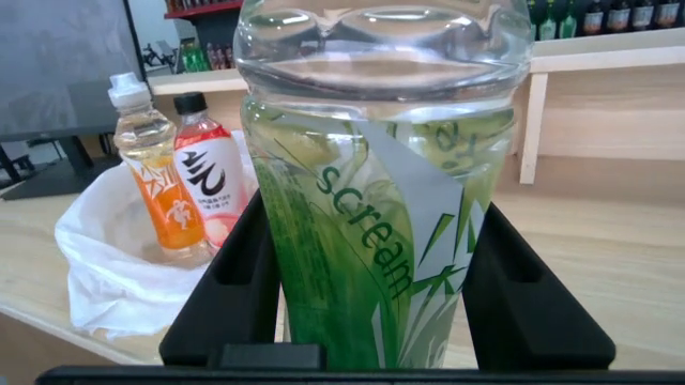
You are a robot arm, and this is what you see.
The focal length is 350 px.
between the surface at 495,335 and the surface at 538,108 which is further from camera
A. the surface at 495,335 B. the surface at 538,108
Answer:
B. the surface at 538,108
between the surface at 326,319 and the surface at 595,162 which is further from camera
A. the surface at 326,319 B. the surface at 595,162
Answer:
B. the surface at 595,162
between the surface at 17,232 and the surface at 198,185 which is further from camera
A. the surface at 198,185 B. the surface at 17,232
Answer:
B. the surface at 17,232
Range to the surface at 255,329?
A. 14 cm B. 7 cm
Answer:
B. 7 cm
